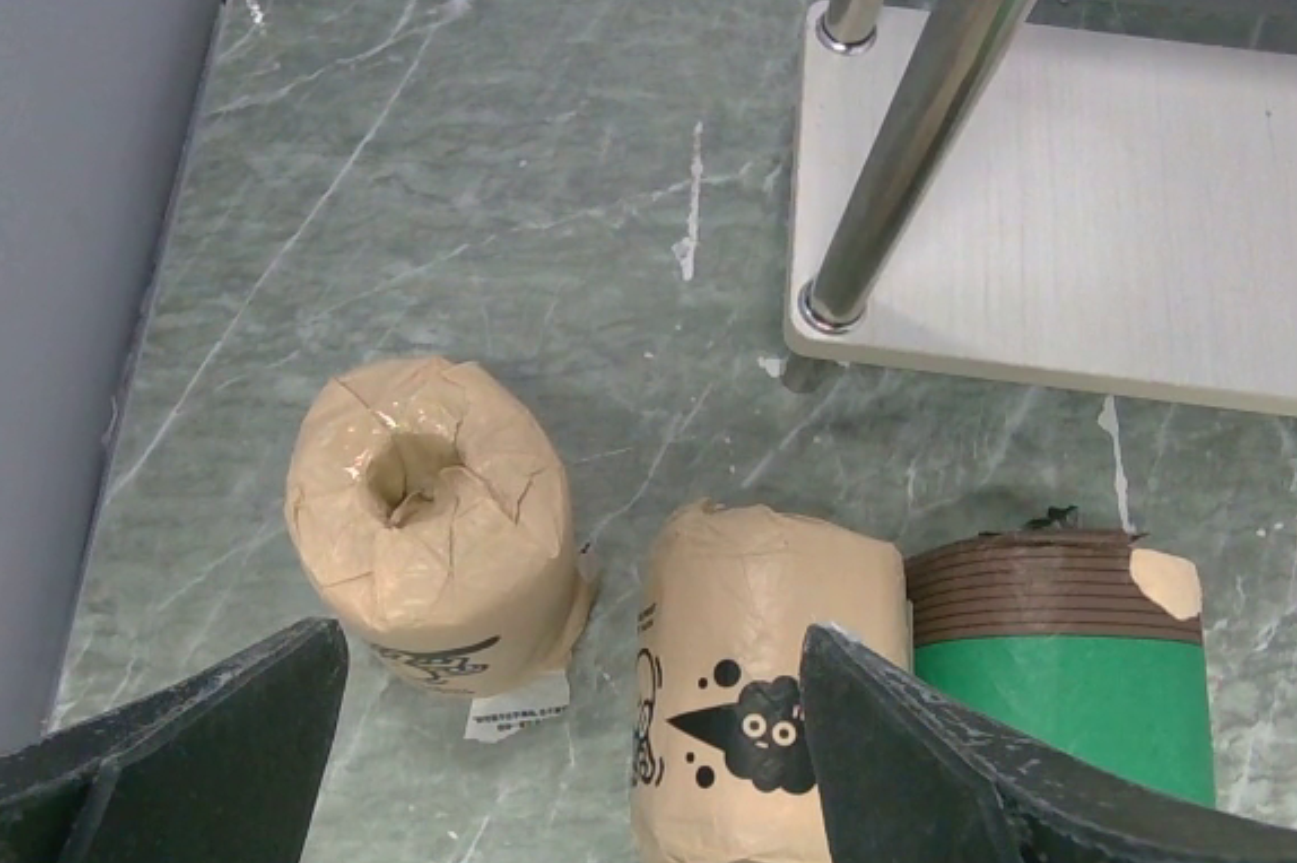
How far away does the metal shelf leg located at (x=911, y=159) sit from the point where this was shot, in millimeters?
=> 294
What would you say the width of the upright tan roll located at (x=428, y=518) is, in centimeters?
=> 9.3
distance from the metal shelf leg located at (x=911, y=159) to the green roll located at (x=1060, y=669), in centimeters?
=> 18.5
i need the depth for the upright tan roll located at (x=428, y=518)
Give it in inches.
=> 12.2
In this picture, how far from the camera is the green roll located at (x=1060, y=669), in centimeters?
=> 31.5
